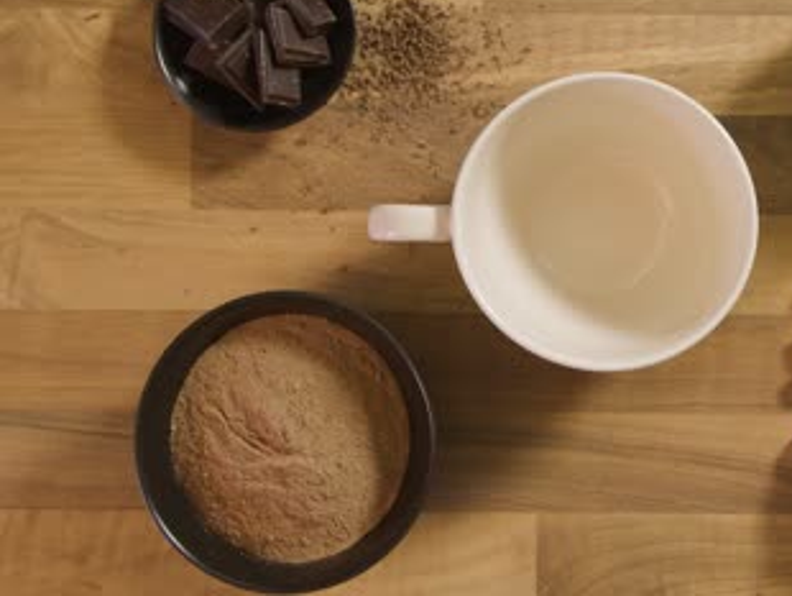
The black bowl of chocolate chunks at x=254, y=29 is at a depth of 70.4 cm.
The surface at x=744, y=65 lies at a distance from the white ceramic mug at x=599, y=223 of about 8.5 cm.
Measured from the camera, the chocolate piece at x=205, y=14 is 70.1 cm away.
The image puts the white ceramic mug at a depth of 73.3 cm.
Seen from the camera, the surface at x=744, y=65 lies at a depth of 73.7 cm.
